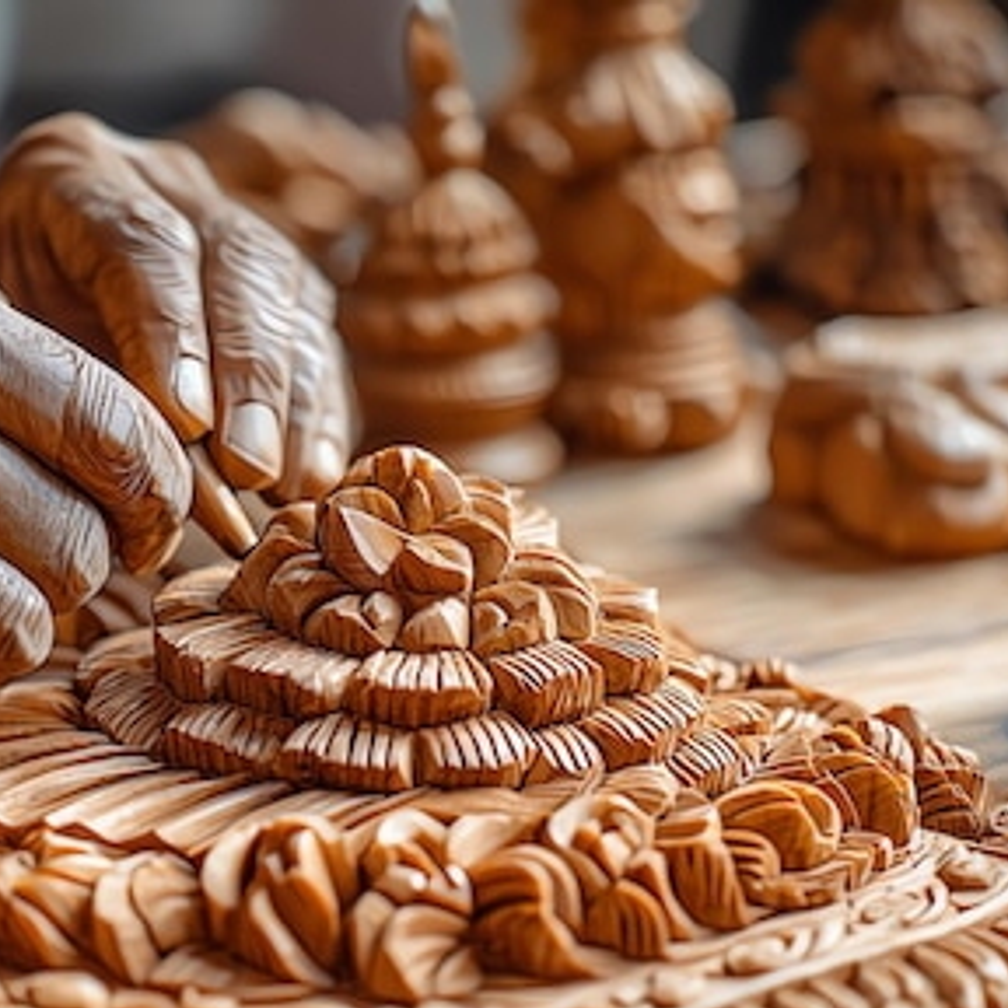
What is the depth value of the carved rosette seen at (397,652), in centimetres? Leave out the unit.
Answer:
56.2
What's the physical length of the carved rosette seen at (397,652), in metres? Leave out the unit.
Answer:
0.085
